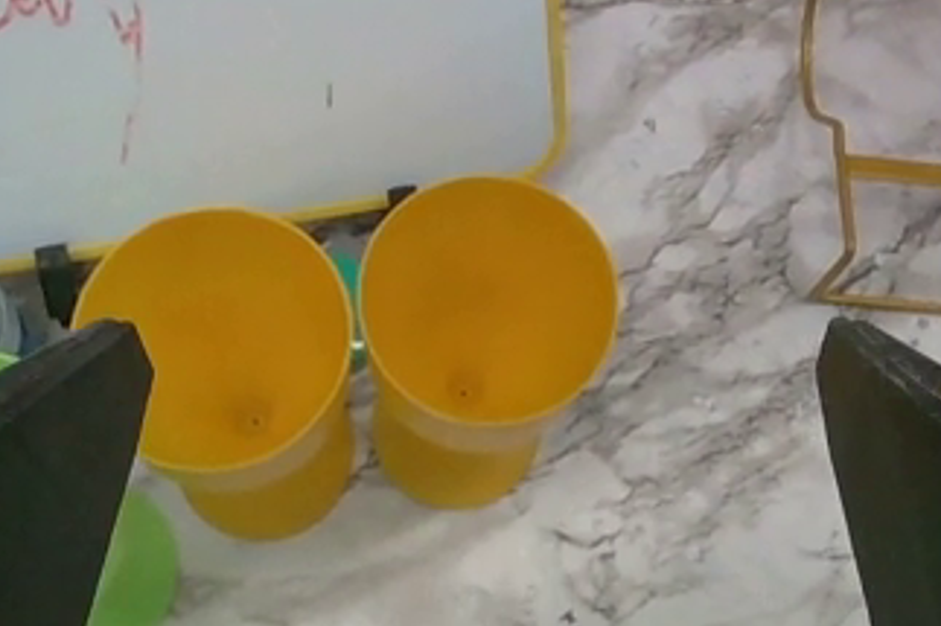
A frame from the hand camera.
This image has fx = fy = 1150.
**Does the end effector need a leftward or rightward shift to align with the yellow cup located at 237,304? Answer in JSON.**
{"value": "left"}

**So how far away from us is the yellow cup located at 237,304 in this picture in inches? Answer in JSON.**
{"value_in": 15.7}

**Determine whether the green cup located at 132,604 is within 30 inches of the end-effector fingertips. Answer in JSON.**
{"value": true}

